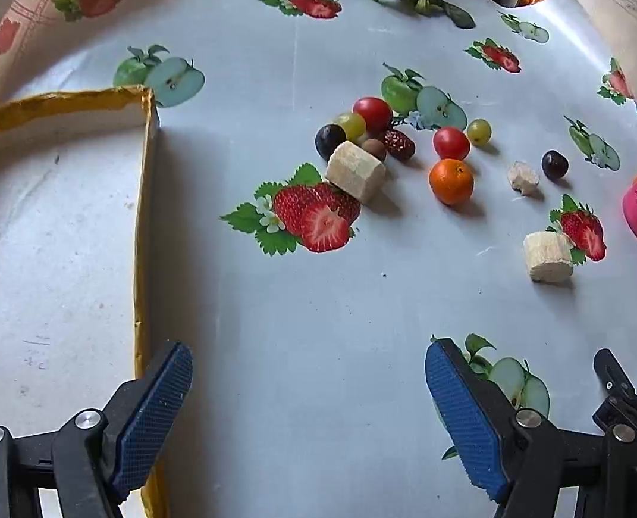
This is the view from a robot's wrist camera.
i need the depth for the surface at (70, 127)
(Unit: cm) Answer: 23 cm
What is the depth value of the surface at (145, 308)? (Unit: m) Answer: 0.18 m
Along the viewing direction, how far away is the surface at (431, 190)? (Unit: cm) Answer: 26 cm
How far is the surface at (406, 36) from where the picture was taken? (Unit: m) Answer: 0.36 m
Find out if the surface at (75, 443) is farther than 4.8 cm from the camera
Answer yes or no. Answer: yes
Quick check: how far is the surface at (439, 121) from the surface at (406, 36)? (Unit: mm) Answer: 133 mm
